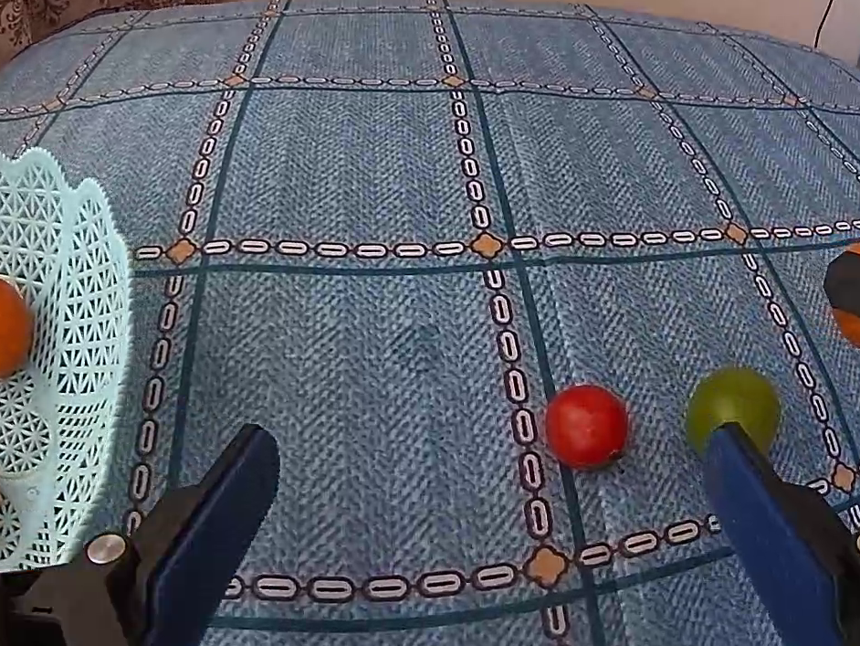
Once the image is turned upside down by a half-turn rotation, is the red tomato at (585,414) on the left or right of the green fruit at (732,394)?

Right.

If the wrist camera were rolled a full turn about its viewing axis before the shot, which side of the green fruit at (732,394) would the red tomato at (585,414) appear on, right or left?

Left.

